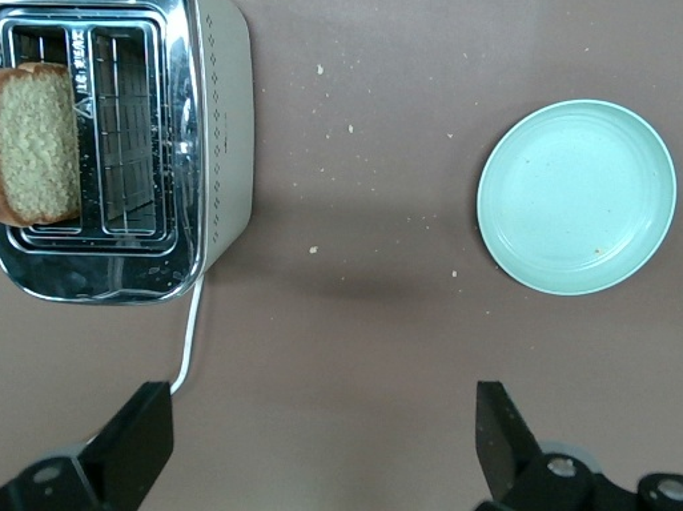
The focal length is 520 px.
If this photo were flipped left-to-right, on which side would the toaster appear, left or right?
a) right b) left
a
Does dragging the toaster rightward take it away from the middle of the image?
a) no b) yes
a
